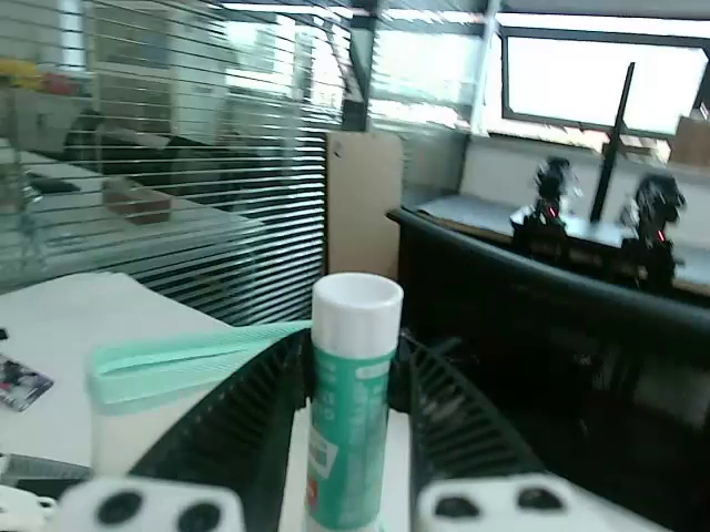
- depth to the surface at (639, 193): 1101 mm
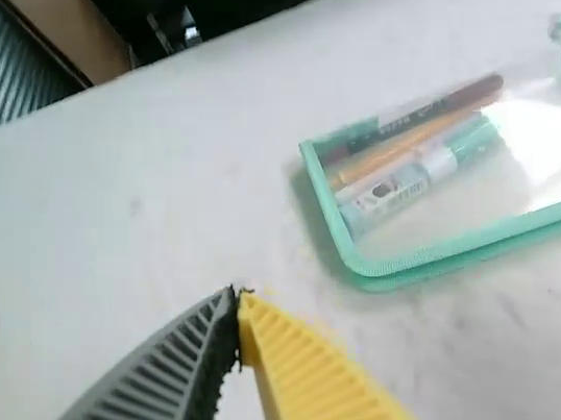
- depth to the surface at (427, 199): 313 mm
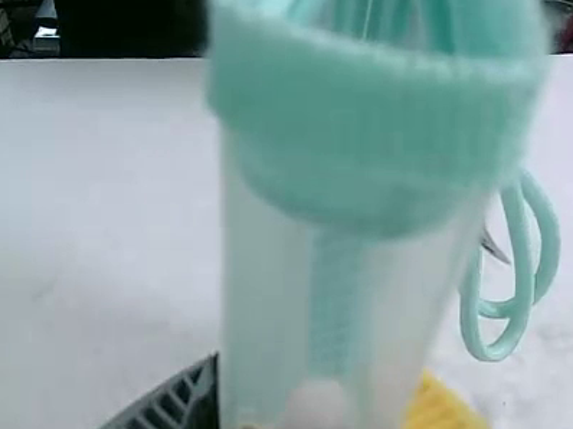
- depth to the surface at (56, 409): 251 mm
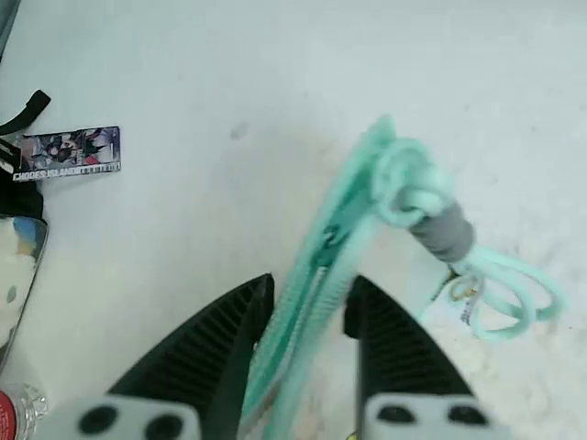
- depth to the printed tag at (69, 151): 408 mm
